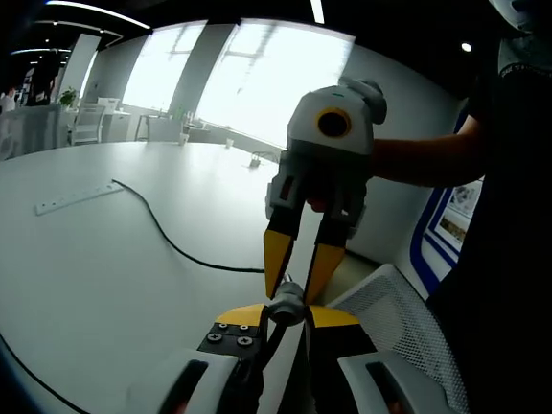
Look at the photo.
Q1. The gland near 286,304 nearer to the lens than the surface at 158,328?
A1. yep

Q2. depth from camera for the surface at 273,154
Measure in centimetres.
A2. It's about 247.6 cm away.

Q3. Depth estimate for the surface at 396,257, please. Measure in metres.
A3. 2.187 m from the camera.

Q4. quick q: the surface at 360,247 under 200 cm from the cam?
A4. nope

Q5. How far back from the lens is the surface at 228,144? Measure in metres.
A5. It's about 1.976 m away.

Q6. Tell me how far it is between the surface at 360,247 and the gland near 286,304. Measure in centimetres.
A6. I'd say 260.7 cm.

